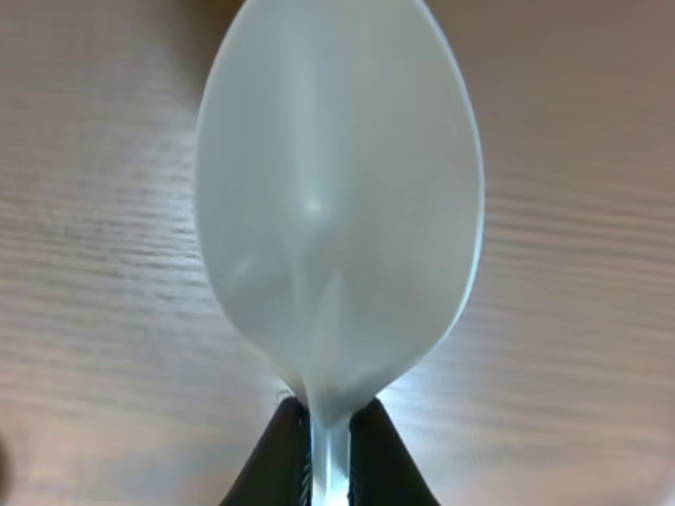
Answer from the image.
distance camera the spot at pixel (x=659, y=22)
127 mm.
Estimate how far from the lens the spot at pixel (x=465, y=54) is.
127 mm.
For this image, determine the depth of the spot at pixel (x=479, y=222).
149 mm.
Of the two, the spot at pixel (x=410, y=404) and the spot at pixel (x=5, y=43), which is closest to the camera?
The spot at pixel (x=5, y=43).
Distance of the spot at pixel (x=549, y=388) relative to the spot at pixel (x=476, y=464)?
45 mm.
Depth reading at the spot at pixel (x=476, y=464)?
205 mm.
